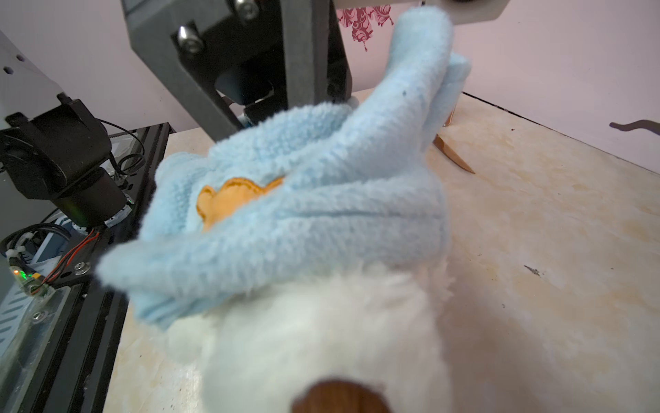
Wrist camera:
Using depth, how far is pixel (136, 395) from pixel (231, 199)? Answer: I get 24.0 cm.
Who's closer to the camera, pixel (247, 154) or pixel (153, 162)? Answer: Pretty sure it's pixel (247, 154).
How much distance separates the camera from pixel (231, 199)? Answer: 6.1 cm or so.
